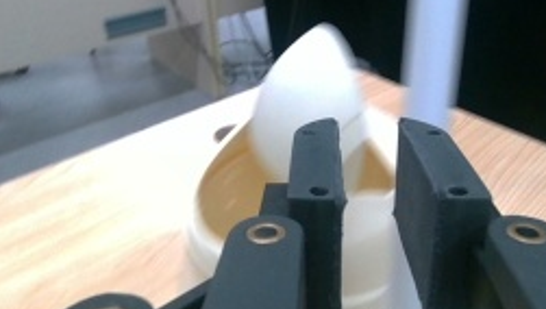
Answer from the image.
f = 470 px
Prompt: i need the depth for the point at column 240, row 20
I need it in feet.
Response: 6.5 feet

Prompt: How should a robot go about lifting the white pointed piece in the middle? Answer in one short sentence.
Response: Grip it gently by its sides and lift it straight up so it clears the rim around it.

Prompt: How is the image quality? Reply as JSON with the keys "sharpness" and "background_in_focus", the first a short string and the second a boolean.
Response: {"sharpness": "soft and somewhat blurry", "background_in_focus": false}

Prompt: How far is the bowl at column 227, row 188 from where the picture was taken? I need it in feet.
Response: 0.9 feet

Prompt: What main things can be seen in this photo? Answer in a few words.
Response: Black gripper fingers, white container, white rounded object, pale upright bar, wooden surface, cables

